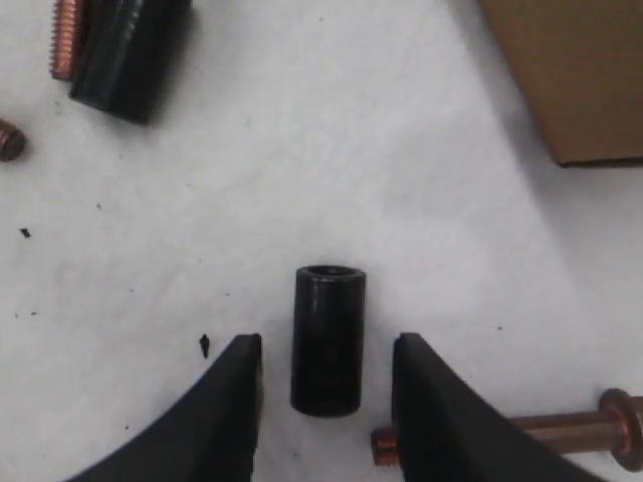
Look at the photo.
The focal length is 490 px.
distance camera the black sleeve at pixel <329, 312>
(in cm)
12 cm
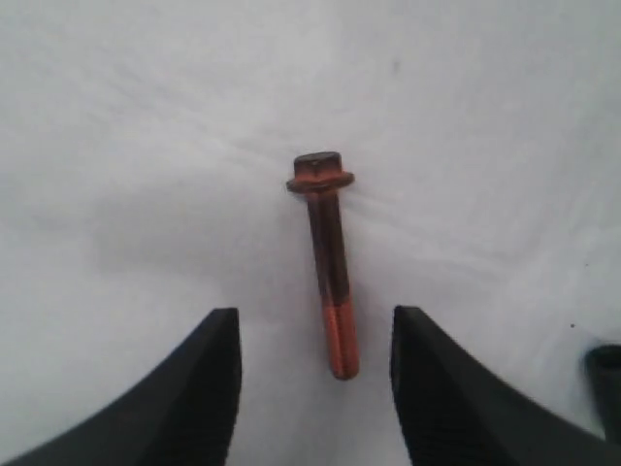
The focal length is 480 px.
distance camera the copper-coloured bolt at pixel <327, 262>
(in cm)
15 cm
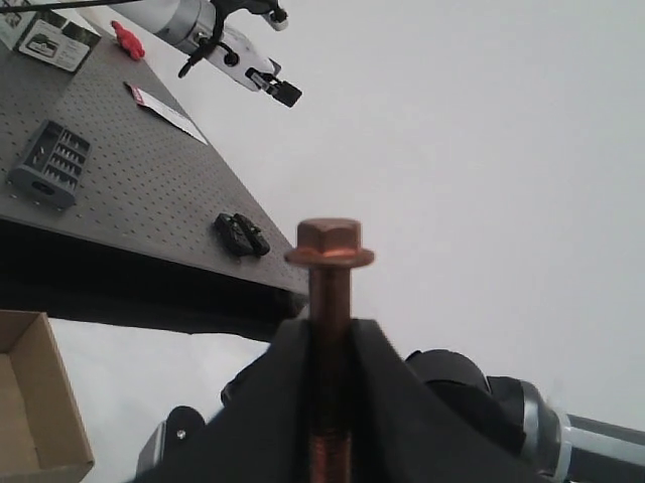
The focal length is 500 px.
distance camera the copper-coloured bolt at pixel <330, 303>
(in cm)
10 cm
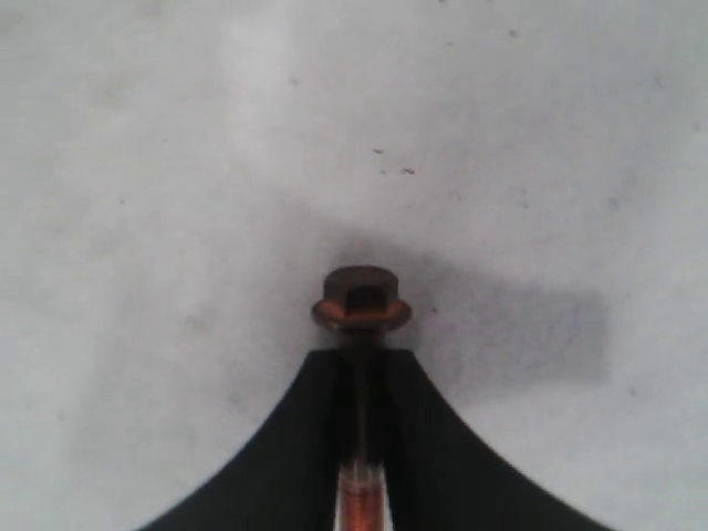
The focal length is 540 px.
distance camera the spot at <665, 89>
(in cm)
12 cm
